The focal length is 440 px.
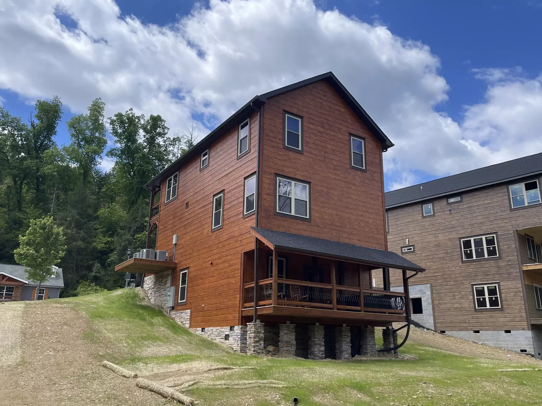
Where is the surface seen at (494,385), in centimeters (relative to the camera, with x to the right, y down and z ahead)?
(580, 474, 1146)

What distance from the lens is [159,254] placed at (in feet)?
76.6

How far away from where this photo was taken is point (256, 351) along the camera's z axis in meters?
14.9

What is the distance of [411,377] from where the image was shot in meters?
11.5

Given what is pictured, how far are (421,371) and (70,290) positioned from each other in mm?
37460

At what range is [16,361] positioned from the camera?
37.9 ft

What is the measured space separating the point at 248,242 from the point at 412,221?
17.5 m

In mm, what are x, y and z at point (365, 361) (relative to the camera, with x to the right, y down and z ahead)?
(3380, 5673, 15789)

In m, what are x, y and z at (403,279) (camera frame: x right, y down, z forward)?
(5.47, 3.16, 18.14)

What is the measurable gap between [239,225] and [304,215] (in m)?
2.63

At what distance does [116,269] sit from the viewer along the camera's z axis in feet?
76.9

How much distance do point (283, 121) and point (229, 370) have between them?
35.3ft

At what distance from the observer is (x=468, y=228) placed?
27.3 m

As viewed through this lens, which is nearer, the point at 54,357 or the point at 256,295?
the point at 54,357

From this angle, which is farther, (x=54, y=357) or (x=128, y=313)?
(x=128, y=313)

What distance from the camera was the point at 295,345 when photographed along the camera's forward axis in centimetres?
1528

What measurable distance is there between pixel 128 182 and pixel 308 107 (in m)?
34.6

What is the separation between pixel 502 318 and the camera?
24.7 meters

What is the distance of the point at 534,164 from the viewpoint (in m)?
26.1

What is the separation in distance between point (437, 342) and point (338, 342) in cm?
981

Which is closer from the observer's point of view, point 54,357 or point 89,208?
point 54,357

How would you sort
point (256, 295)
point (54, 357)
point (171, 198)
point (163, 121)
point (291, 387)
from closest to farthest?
1. point (291, 387)
2. point (54, 357)
3. point (256, 295)
4. point (171, 198)
5. point (163, 121)

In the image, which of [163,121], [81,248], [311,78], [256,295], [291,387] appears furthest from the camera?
[163,121]
